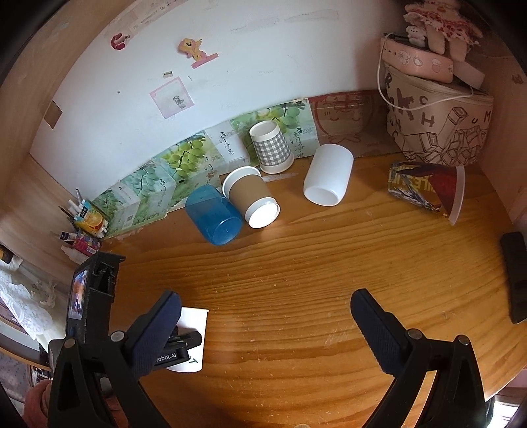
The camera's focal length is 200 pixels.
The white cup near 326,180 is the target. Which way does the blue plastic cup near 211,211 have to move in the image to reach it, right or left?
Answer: Right.
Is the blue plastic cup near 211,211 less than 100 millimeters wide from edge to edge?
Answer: Yes.
